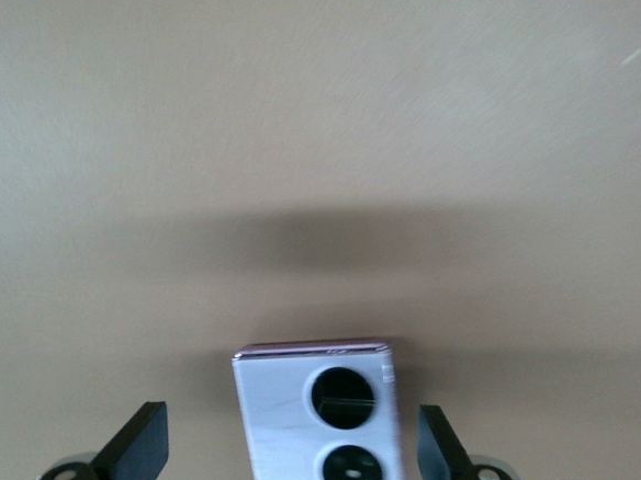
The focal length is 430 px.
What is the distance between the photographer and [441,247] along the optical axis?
0.613 feet

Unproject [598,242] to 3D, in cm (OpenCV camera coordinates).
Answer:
(11.6, 0.1, 17.6)

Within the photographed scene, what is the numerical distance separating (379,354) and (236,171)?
10.4 cm

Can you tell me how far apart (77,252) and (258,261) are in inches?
3.79

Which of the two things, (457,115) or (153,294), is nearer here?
(457,115)

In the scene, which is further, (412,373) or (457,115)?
(412,373)

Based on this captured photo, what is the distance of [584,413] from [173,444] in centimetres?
20.6

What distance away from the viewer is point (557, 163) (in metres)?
0.174

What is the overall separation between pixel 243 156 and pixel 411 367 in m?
0.126

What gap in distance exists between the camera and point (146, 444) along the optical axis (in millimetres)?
131

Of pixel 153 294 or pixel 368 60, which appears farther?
pixel 153 294

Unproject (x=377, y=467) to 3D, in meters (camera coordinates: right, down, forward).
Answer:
(0.026, 0.106, 0.193)

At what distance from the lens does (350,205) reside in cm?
19.0

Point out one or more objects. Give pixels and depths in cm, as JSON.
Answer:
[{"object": "phone", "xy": [319, 425], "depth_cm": 19.5}]

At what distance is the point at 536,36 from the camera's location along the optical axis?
0.167 m

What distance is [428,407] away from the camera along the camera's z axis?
14.1cm

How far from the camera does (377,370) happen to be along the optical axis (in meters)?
0.184

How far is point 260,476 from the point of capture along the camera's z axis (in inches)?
8.08
